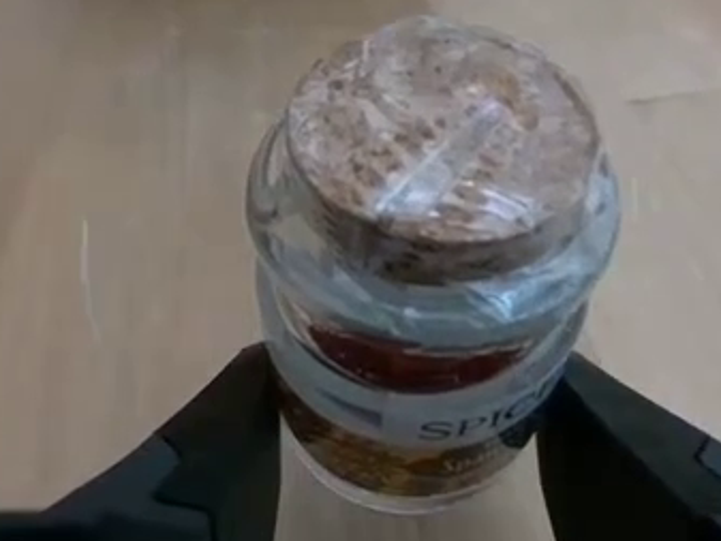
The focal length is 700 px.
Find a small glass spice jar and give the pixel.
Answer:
(431, 276)

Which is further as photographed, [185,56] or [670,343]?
[185,56]

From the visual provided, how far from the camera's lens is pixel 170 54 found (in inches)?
9.91

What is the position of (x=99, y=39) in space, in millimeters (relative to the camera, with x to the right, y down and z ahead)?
(-101, -89, 261)

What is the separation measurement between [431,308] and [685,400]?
10.0 centimetres

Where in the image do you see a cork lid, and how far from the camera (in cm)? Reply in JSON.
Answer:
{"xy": [441, 127], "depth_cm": 7.2}

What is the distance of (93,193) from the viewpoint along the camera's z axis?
0.197 m

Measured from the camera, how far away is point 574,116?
0.244ft

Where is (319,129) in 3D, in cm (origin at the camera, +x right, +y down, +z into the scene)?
(-0.4, -1.5, 7.2)

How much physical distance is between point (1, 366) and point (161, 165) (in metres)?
0.076

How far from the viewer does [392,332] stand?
0.228 feet

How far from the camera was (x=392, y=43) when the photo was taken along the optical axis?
80 mm

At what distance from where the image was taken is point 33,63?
251mm

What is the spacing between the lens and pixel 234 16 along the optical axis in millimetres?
272

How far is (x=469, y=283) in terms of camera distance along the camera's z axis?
67 millimetres

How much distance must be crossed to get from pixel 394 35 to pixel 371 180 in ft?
0.076

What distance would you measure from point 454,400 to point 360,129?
0.105ft

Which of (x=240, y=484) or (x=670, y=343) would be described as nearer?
(x=240, y=484)

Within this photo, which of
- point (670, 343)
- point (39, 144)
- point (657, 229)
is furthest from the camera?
point (39, 144)
